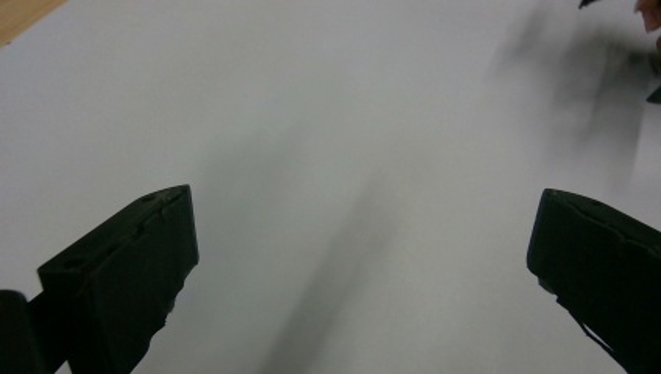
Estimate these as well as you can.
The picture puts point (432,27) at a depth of 11.8 in.
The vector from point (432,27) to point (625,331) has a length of 11.5 in.
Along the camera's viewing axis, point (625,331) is 2.5 in out.
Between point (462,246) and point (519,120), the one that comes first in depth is point (462,246).
